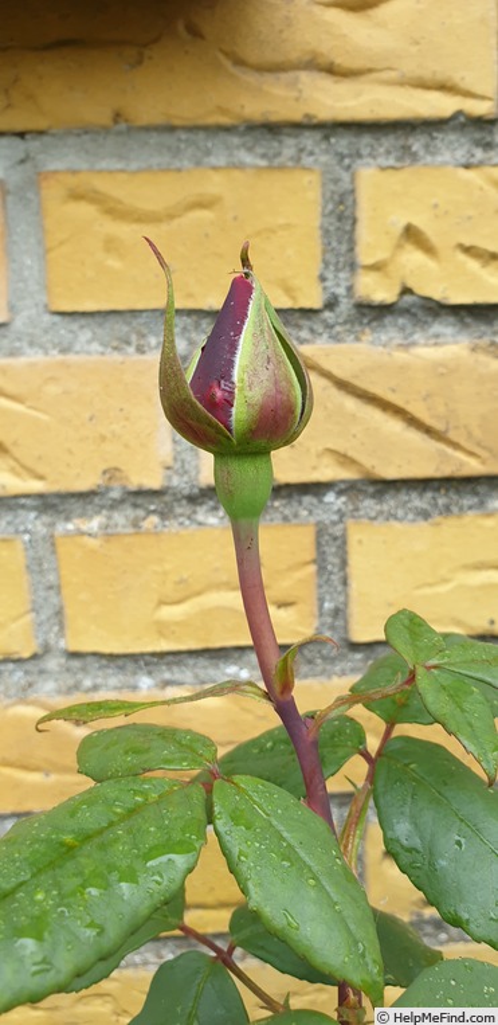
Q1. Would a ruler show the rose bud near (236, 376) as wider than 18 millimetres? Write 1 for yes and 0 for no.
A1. 1

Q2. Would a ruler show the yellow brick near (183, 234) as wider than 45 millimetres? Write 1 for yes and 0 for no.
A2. 1

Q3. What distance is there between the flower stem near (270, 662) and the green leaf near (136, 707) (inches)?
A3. approx 1.3 inches

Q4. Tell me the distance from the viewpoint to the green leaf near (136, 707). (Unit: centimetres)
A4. Its depth is about 34.0 centimetres.

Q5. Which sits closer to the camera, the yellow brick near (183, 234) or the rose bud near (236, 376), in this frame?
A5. Pretty sure it's the rose bud.

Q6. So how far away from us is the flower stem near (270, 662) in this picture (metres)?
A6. 0.338 metres, roughly.

